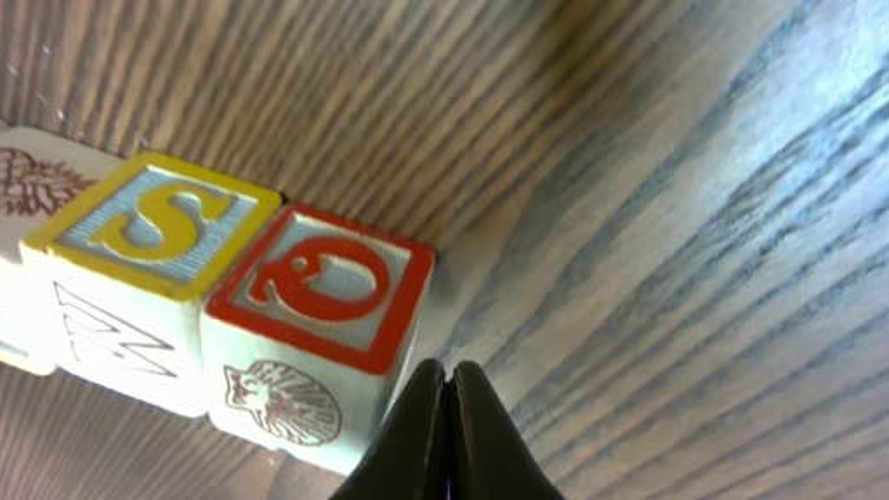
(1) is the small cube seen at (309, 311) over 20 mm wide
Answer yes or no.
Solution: yes
